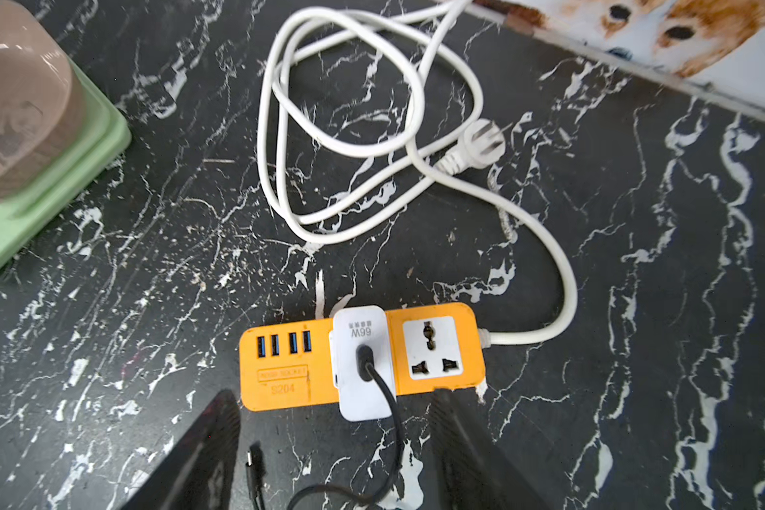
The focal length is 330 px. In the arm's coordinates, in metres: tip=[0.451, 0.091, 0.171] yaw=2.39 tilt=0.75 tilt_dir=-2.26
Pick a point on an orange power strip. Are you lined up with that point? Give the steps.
Orange power strip: at (286, 388)
Going straight down, the gripper lands at: (346, 371)
Offset right in the picture ≈ -0.040 m
Offset up in the picture ≈ -0.017 m
Picture right, in the arm's axes = (cos(yaw), sin(yaw)) = (cos(2.39), sin(2.39)) = (-0.731, 0.683)
Picture up, in the arm's axes = (-sin(yaw), cos(yaw)) = (-0.683, -0.731)
Move = offset right × picture right + offset up × picture up = -0.040 × (-0.731, 0.683) + (-0.017) × (-0.683, -0.731) = (0.041, -0.015) m
Goal = tip + move = (0.451, 0.091) + (0.041, -0.015) = (0.492, 0.076) m
Distance to move = √(0.041² + (-0.015)²) = 0.044 m
Lined up (within 0.02 m)? 0.044 ≥ 0.02, so no
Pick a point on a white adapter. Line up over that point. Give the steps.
White adapter: at (360, 329)
Going straight down, the gripper lands at: (346, 371)
Offset right in the picture ≈ 0.008 m
Offset up in the picture ≈ 0.020 m
Picture right, in the arm's axes = (cos(yaw), sin(yaw)) = (cos(2.39), sin(2.39)) = (-0.731, 0.683)
Picture up, in the arm's axes = (-sin(yaw), cos(yaw)) = (-0.683, -0.731)
Move = offset right × picture right + offset up × picture up = 0.008 × (-0.731, 0.683) + 0.020 × (-0.683, -0.731) = (-0.020, -0.009) m
Goal = tip + move = (0.451, 0.091) + (-0.020, -0.009) = (0.431, 0.082) m
Distance to move = √((-0.020)² + (-0.009)²) = 0.022 m
Lined up before the move (within 0.02 m)? 0.022 ≥ 0.02, so no
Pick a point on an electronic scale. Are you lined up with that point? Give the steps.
Electronic scale: at (31, 206)
Going straight down, the gripper lands at: (346, 371)
Offset right in the picture ≈ -0.257 m
Offset up in the picture ≈ 0.103 m
Picture right, in the arm's axes = (cos(yaw), sin(yaw)) = (cos(2.39), sin(2.39)) = (-0.731, 0.683)
Picture up, in the arm's axes = (-sin(yaw), cos(yaw)) = (-0.683, -0.731)
Move = offset right × picture right + offset up × picture up = -0.257 × (-0.731, 0.683) + 0.103 × (-0.683, -0.731) = (0.118, -0.251) m
Goal = tip + move = (0.451, 0.091) + (0.118, -0.251) = (0.569, -0.160) m
Distance to move = √(0.118² + (-0.251)²) = 0.277 m
Lined up (within 0.02 m)? 0.277 ≥ 0.02, so no
